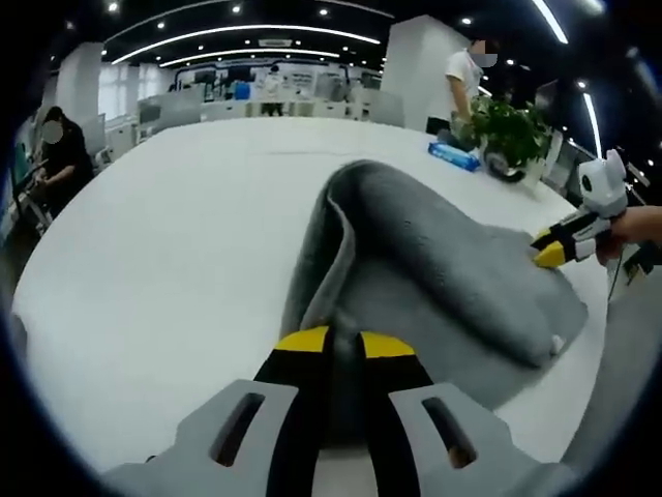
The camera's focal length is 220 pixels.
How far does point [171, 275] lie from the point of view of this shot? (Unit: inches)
approx. 5.2 inches
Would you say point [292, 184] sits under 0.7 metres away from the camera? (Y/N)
Y
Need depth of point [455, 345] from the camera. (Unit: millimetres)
approx. 107 millimetres
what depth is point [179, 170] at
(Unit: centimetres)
approx. 29.1 centimetres
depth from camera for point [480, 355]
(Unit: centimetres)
approx. 10.0 centimetres
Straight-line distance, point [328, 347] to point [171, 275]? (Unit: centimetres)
approx. 13.4 centimetres
